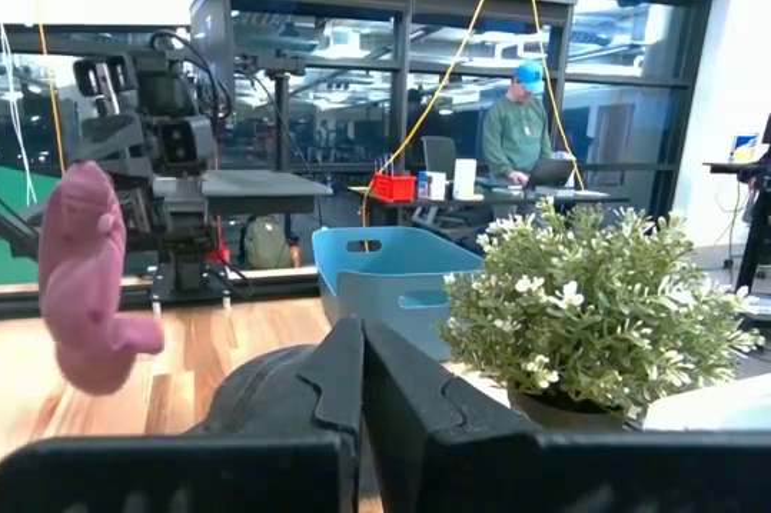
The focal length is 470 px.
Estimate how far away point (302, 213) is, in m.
1.147
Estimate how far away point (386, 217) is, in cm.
244.8
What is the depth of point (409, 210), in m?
2.357
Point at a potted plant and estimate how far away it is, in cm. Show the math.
Pixel: (594, 322)
Opposite edges: (545, 200), (635, 416)
Apparent span = sqrt((635 - 545)**2 + (416 - 200)**2) = 234 px
Physical span ~ 15.0 cm
Distance from the camera = focal length * physical span / apparent span = 470 * 15.0 / 234 = 30.1 cm
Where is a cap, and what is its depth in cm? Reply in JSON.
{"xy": [531, 72], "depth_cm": 315.0}
